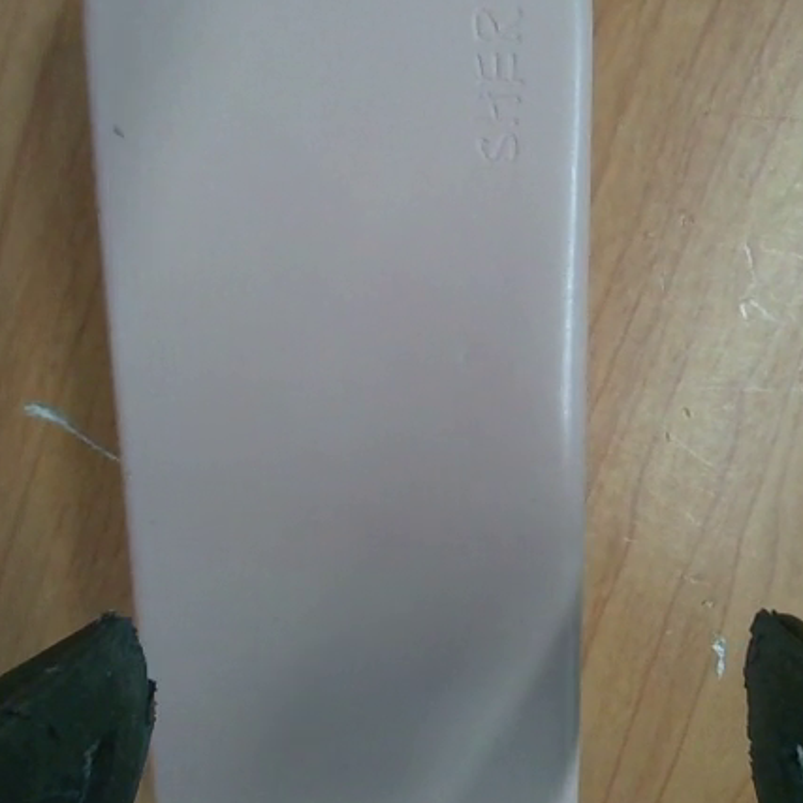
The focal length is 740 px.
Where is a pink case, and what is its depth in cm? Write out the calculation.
Location: (341, 126)
Endpoints: (117, 391), (582, 391)
Apparent span = 582 − 117 = 465 px
Physical span ≈ 6.5 cm
Distance = focal length × physical span ÷ apparent span = 740 × 6.5 ÷ 465 = 10.3 cm
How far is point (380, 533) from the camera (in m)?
0.11
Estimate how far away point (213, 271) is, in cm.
9.9
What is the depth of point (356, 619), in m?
0.11
